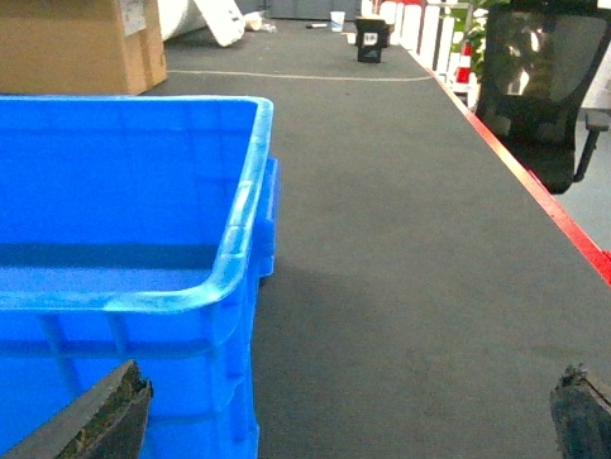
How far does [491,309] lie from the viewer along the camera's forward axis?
0.482m

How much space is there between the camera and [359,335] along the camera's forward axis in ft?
1.437

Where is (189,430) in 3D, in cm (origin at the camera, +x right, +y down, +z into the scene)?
(-5.9, 10.2, 25.0)

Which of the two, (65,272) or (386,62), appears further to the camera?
(386,62)

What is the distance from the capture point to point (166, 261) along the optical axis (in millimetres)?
523

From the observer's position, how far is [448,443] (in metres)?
0.337

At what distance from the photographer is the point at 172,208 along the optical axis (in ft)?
1.724

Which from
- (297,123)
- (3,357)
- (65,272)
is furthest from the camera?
(297,123)

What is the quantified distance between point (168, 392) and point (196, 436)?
0.121 feet

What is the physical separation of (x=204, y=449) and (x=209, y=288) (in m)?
0.104

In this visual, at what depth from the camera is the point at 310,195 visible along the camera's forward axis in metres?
0.722

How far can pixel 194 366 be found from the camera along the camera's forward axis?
226mm

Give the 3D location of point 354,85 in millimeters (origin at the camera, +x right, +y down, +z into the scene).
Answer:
(130, -379, 1364)

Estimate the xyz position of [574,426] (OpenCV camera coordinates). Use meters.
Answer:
(0.050, 0.037, 0.091)

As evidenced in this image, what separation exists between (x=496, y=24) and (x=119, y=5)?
156.3 centimetres

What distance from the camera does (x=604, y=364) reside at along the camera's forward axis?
415mm

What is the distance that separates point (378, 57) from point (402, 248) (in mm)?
1251

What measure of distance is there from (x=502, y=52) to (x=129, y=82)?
5.136 feet

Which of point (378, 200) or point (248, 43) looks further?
point (248, 43)

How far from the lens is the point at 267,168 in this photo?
0.394 m

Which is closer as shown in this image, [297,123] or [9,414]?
[9,414]

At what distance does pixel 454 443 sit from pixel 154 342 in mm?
228

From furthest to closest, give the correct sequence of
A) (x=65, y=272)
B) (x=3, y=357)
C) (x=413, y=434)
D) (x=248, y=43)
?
(x=248, y=43) > (x=65, y=272) > (x=413, y=434) > (x=3, y=357)
